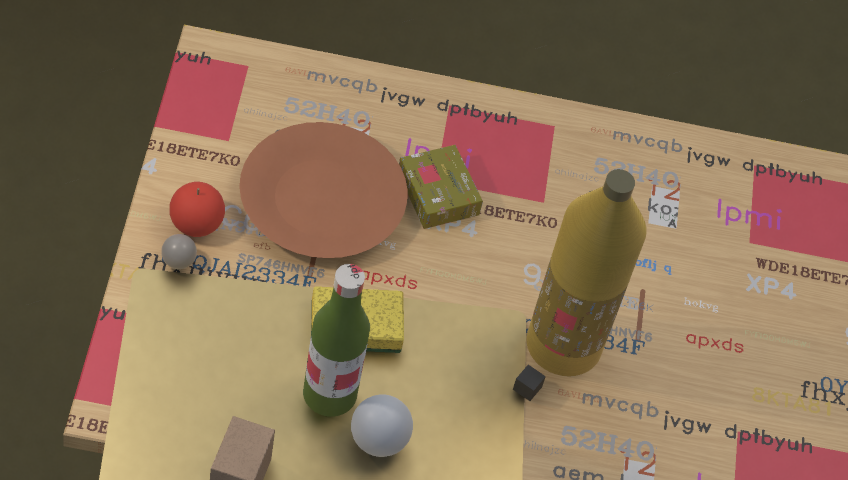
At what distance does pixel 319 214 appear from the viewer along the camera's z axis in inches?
90.96

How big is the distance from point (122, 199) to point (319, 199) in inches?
35.38

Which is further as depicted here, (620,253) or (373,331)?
(373,331)

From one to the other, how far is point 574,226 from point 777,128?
1442 millimetres

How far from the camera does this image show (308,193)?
2.326 meters

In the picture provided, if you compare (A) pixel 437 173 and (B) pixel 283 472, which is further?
(A) pixel 437 173

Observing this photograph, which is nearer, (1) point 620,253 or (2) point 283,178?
(1) point 620,253

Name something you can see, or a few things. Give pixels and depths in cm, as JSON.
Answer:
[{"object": "bottle", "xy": [338, 346], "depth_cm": 204.6}]

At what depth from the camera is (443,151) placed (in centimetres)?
235.4

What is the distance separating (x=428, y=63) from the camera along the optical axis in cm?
338.9

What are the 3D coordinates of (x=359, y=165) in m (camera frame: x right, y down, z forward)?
(-0.077, -0.089, 2.354)

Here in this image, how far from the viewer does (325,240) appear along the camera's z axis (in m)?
2.287

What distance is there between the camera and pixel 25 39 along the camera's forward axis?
10.854 feet

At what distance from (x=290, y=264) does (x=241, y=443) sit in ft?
0.938

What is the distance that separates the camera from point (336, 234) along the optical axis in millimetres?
2297

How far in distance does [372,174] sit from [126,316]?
0.347 meters

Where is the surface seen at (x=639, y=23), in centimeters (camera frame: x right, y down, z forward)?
(38.1, -38.3, 350.3)

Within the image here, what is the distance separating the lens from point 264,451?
2051 millimetres
